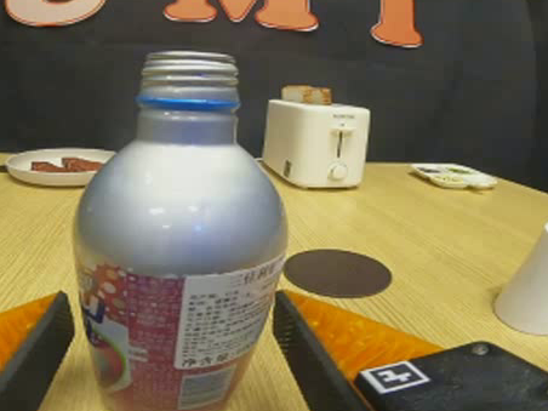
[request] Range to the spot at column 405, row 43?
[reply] 760 mm
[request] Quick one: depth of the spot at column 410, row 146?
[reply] 838 mm
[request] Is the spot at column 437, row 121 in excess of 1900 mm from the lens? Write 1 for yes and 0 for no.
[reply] 0
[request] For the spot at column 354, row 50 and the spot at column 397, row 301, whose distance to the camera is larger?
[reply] the spot at column 354, row 50
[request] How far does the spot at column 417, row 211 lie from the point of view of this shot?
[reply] 505 mm
